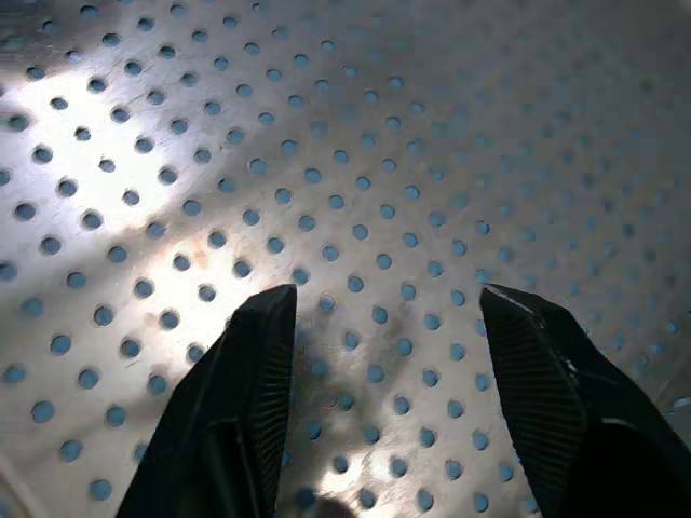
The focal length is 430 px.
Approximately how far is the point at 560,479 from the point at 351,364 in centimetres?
9.5

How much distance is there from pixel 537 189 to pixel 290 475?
0.531 ft

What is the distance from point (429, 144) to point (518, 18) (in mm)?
102

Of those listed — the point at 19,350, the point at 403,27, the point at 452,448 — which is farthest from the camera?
the point at 403,27

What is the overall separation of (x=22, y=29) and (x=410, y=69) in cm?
15.8

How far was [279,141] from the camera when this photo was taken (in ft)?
0.566

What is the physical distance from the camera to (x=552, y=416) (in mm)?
69

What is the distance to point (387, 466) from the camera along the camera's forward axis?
0.151 m

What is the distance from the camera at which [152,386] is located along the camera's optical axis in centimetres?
14.0

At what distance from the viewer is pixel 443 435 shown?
15.8cm

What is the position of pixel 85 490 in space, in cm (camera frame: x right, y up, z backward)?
(-7.5, -6.9, -12.7)

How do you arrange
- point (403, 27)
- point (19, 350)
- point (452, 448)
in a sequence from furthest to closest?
point (403, 27)
point (452, 448)
point (19, 350)

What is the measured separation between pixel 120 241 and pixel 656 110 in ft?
0.909

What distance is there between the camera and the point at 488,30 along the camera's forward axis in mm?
216

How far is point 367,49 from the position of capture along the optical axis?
7.67 inches

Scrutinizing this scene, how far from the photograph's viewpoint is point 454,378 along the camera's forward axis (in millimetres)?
164

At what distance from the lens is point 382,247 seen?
17.2 cm

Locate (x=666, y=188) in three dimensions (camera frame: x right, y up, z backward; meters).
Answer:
(0.173, 0.038, -0.218)

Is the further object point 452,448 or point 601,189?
point 601,189

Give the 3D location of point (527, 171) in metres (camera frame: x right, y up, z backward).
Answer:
(0.090, 0.043, -0.199)

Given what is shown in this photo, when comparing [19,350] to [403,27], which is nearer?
[19,350]

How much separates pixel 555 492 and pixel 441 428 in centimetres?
9.4

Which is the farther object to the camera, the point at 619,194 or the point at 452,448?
the point at 619,194
